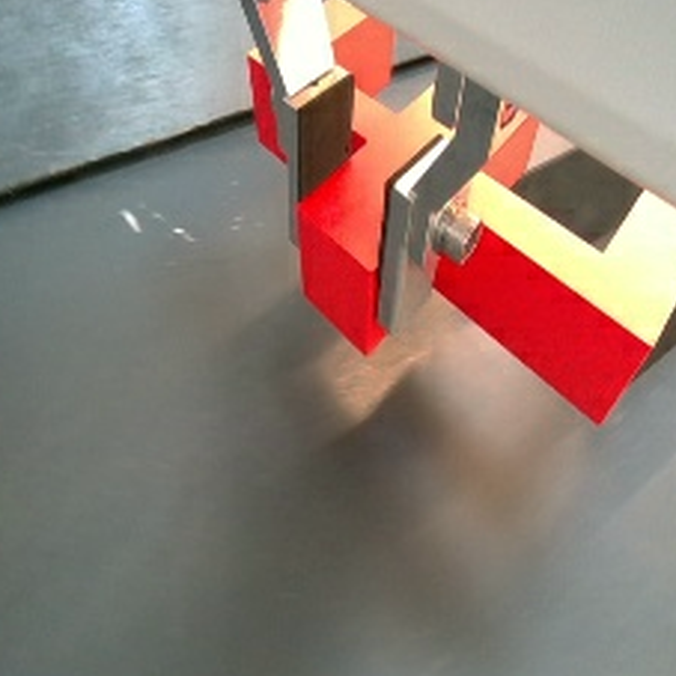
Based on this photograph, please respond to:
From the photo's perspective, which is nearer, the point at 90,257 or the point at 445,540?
the point at 445,540

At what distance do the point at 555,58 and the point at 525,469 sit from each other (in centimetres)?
15.9

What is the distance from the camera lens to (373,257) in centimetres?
13.9

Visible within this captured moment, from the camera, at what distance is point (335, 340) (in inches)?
8.80

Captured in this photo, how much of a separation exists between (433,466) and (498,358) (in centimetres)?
6.0

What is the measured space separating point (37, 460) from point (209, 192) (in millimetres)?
145

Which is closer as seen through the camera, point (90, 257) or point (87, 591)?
point (87, 591)

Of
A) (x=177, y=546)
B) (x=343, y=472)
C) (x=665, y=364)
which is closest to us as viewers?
(x=177, y=546)

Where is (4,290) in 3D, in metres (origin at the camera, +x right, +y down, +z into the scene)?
(-0.163, -0.017, 0.222)

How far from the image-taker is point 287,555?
16.9cm

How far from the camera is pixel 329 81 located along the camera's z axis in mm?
141

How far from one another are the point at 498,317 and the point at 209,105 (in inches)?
8.75

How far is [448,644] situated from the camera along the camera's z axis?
0.519ft

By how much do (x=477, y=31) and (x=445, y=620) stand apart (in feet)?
0.474

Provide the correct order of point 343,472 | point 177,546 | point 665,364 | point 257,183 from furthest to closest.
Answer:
point 257,183, point 665,364, point 343,472, point 177,546

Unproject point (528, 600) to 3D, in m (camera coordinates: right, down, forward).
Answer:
(0.069, 0.072, 0.168)

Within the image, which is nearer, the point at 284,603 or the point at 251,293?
the point at 284,603

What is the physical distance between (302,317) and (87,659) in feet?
0.446

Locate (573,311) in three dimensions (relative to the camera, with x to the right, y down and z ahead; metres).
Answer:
(0.067, -0.006, 0.134)

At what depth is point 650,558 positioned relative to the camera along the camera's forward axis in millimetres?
181

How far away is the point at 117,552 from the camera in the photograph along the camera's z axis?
0.164 m

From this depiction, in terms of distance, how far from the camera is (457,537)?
0.178 m

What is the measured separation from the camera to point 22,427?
186 mm
